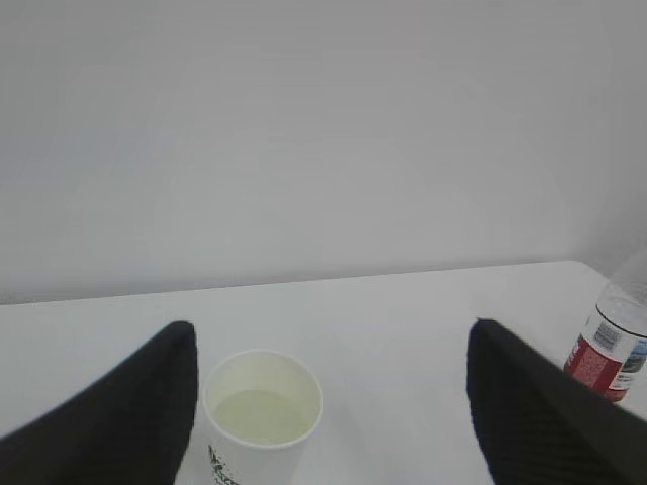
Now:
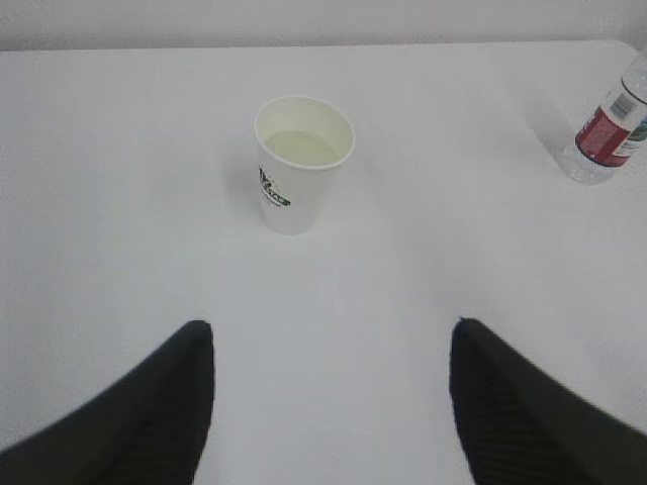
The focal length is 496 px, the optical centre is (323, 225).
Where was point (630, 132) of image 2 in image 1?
[622, 364]
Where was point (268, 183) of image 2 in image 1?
[219, 465]
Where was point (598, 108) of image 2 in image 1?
[581, 338]
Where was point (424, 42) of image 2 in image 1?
[387, 273]
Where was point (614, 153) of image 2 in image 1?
[610, 386]
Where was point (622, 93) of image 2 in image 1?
[601, 322]
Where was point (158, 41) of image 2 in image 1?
[111, 289]
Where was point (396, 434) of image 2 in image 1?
out of view
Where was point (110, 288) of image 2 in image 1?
out of view
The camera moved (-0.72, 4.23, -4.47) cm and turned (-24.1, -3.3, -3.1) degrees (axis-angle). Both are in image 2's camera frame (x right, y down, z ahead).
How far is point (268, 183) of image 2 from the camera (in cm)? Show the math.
Same point in image 1: (219, 465)
Lens distortion: small
Without the rotation = (219, 465) rotated by (24.1, 3.3, 3.1) degrees = (251, 234)
Disparity in y = 234 - 183 = 51 px
Pixels from centre = 234 - 225 = 9 px
Depth = (focal length * move down - pixels from centre * move ahead) / disparity = (496 * 4.23 - 9 * (-4.47)) / 51 = (2098.08 - (-40.23)) / 51 = 2138.31 / 51 = 41.9 cm
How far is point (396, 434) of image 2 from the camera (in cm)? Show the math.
Same point in image 1: out of view, so can't triangulate
Estimated depth: about 39.2 cm
